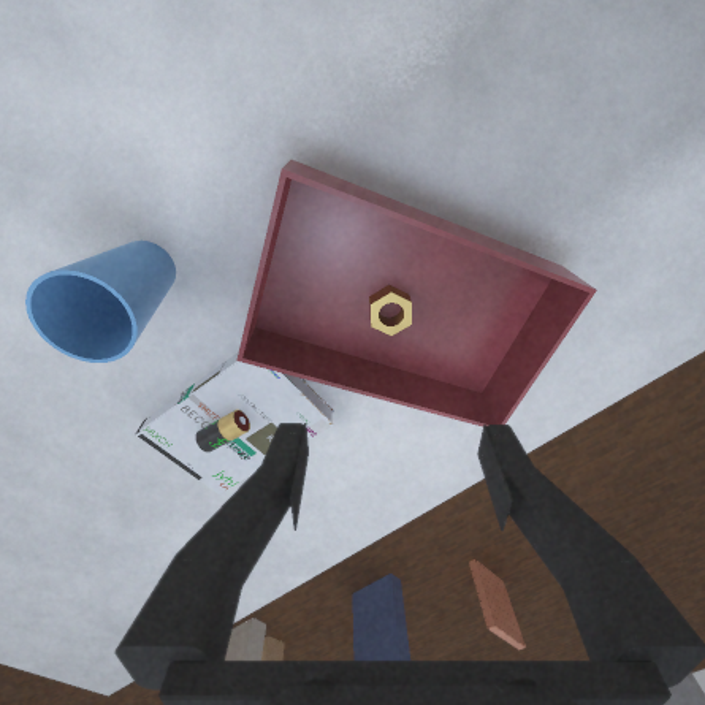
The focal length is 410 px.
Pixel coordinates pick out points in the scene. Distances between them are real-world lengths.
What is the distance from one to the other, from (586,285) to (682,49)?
182mm

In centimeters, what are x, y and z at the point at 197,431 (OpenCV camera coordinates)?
(-16.1, 8.4, 43.3)

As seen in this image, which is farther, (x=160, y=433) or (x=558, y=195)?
(x=160, y=433)

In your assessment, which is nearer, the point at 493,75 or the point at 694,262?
the point at 493,75

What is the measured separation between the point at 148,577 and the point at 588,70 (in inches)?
31.19

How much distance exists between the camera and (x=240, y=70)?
0.31 meters

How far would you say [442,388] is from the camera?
0.43 meters

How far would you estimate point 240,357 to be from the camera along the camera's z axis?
0.36 metres

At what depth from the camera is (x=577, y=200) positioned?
1.178ft

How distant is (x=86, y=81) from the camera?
1.034 feet

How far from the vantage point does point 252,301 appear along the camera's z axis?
0.33 meters

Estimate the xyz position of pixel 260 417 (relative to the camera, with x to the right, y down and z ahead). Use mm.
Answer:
(-97, 70, 439)

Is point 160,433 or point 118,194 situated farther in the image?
point 160,433

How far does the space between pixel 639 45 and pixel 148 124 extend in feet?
1.22

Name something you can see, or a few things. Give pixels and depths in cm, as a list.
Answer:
- bin (449, 284): 39.2 cm
- nut (395, 320): 39.8 cm
- battery (222, 431): 41.5 cm
- book (221, 400): 42.6 cm
- cup (92, 309): 33.5 cm

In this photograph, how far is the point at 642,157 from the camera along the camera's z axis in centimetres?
34.3

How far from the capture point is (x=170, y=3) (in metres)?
0.29

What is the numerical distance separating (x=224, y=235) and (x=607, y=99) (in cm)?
33.0
